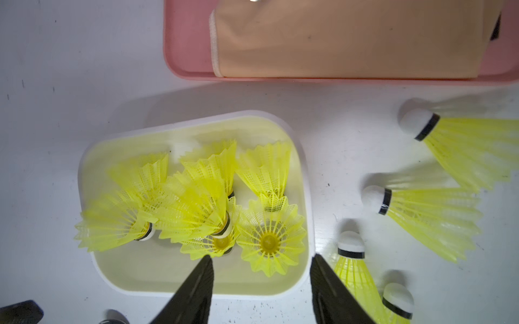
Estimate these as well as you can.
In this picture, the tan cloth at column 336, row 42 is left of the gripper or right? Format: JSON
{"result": "right"}

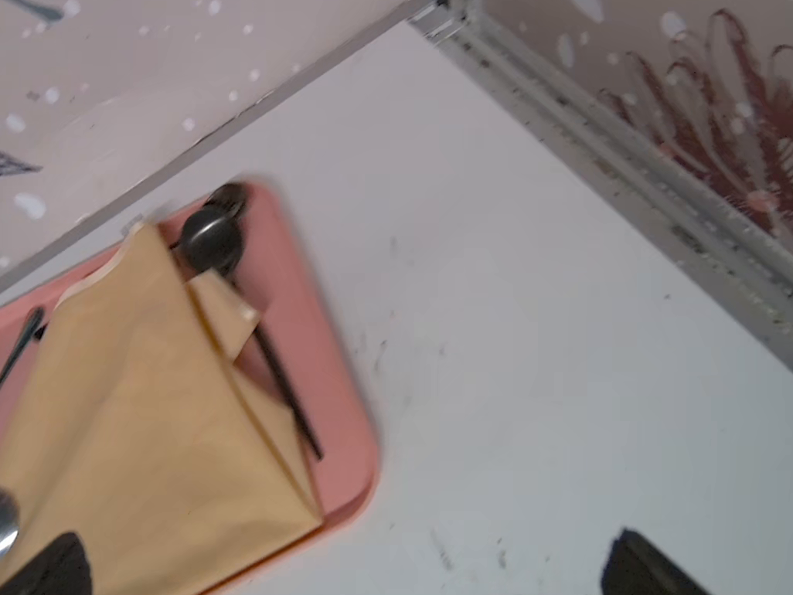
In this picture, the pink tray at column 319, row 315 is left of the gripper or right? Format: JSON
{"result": "left"}

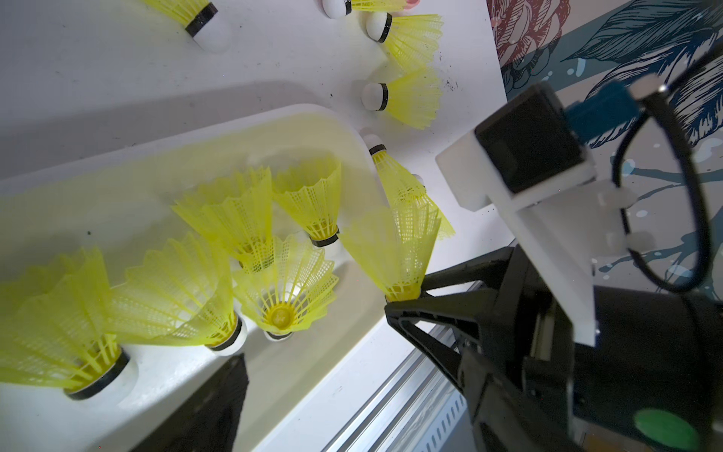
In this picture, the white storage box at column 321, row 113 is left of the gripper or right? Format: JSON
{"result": "left"}

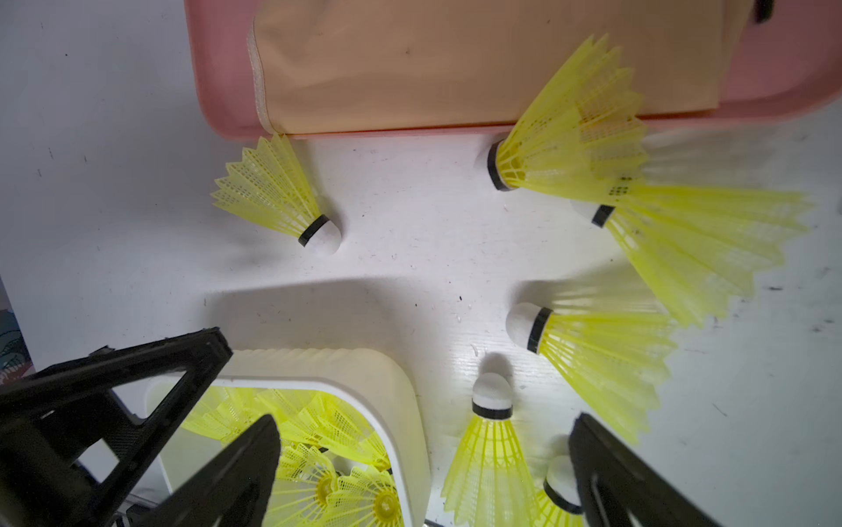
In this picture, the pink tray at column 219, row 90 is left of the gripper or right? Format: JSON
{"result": "left"}

